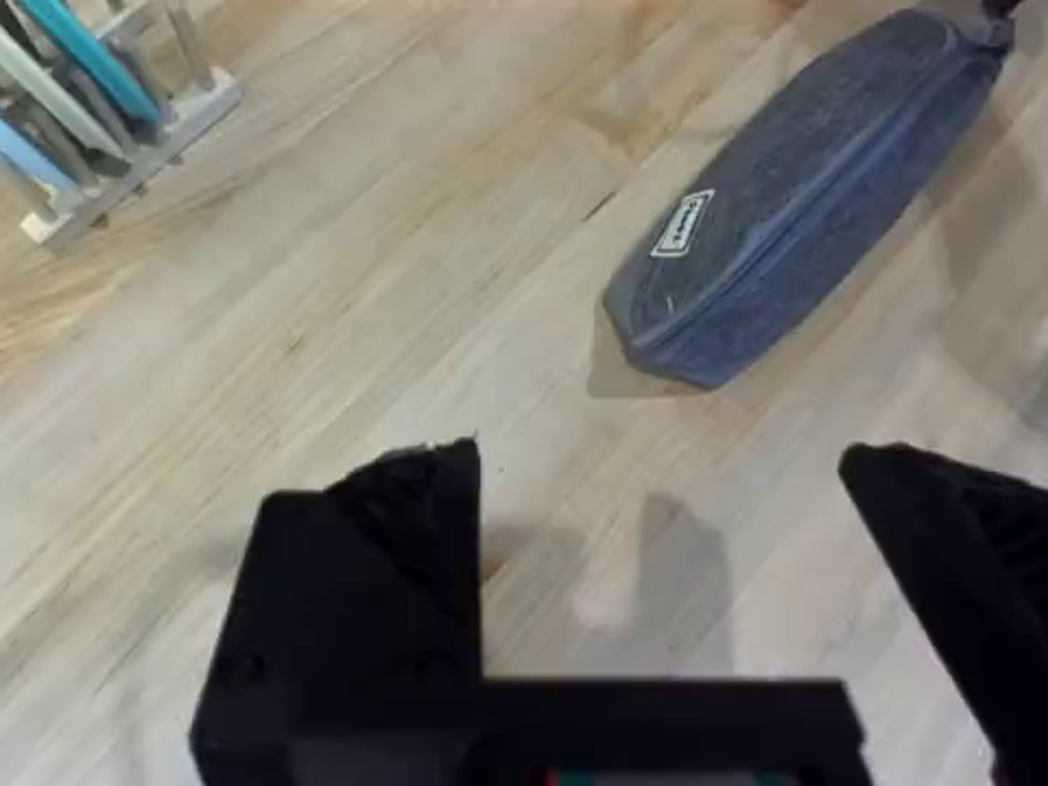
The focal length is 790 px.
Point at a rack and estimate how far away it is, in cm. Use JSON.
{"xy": [162, 156], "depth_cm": 40.0}
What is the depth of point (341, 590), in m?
0.12
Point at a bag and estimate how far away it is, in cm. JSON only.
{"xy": [806, 197], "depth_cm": 33.0}
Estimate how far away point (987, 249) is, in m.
0.44
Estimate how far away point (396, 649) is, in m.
0.11
